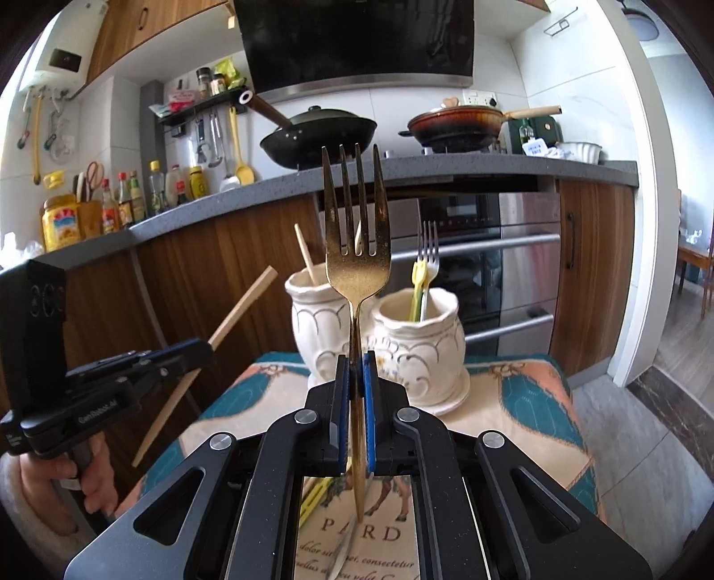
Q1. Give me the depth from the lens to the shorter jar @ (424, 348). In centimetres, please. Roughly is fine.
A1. 22 centimetres

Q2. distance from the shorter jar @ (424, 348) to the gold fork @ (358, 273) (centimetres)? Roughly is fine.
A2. 12 centimetres

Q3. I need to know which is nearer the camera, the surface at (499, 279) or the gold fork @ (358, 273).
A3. the gold fork @ (358, 273)

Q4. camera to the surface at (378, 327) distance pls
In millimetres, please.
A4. 246 millimetres

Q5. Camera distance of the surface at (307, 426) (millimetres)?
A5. 75 millimetres

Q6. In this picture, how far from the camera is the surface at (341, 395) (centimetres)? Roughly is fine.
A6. 9 centimetres

